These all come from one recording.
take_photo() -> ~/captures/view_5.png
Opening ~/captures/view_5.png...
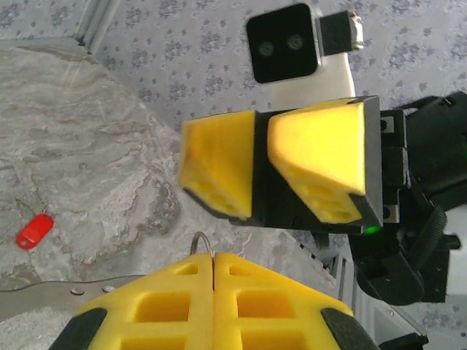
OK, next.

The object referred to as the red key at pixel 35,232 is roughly 45 mm long.
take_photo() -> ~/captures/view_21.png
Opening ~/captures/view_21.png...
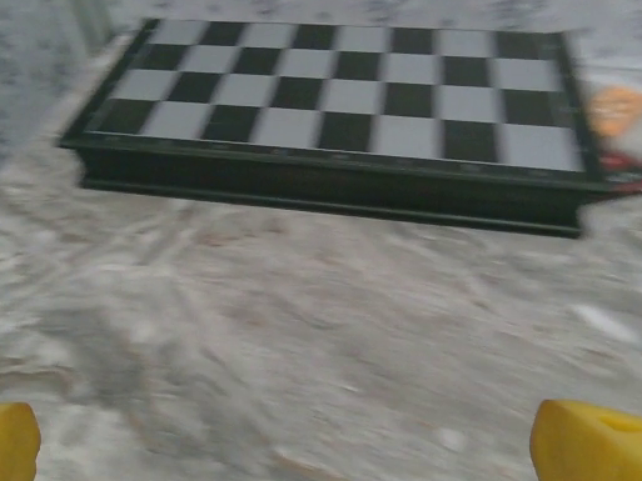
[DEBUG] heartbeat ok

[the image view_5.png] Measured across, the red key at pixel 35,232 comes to 24 mm.
